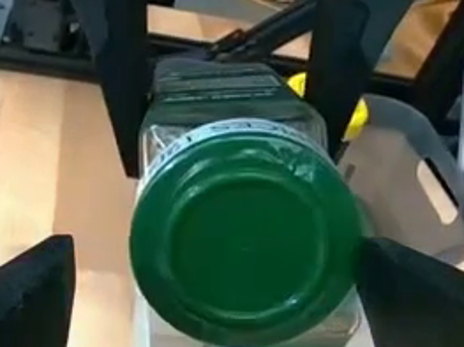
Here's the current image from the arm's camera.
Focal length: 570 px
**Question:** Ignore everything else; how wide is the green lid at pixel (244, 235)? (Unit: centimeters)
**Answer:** 4.3

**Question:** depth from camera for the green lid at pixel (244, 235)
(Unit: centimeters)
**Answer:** 10.6

